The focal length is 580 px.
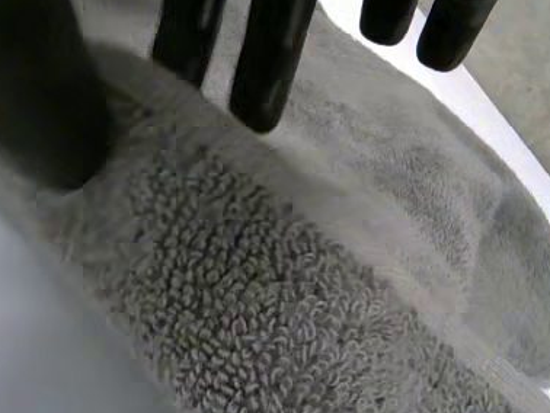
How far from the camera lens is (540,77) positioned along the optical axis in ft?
2.163

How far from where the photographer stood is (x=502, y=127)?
25.67 inches

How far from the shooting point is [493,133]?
0.611 m

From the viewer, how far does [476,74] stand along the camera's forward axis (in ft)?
2.304

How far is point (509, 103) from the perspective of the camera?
0.679 m
